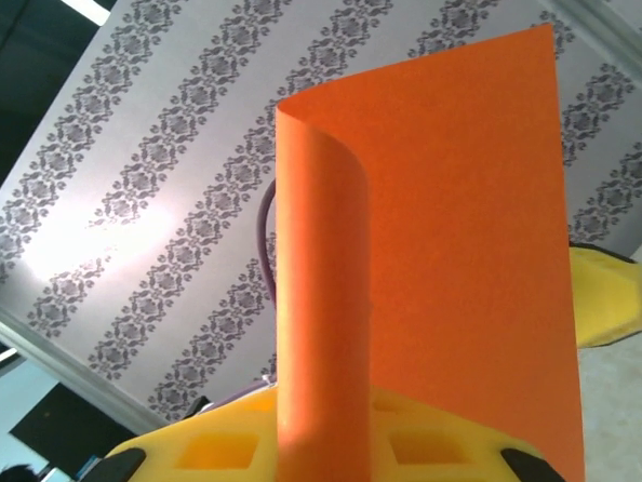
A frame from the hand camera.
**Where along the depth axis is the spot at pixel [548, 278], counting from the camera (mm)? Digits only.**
157

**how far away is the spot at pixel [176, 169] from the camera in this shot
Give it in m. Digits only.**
0.717

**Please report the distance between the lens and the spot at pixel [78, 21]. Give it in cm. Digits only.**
283.6

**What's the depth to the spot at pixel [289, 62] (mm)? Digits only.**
704

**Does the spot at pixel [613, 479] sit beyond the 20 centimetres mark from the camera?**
yes

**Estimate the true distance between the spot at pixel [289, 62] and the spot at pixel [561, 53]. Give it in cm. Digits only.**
45.4

